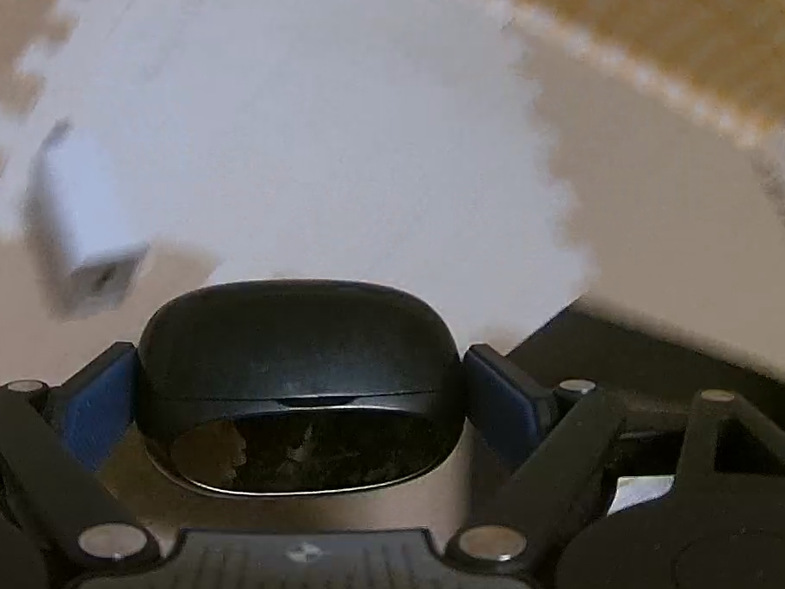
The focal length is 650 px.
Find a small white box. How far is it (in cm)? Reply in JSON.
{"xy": [90, 246], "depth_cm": 18.4}
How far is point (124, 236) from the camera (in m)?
0.190
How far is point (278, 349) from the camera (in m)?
0.125
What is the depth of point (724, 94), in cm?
50.1
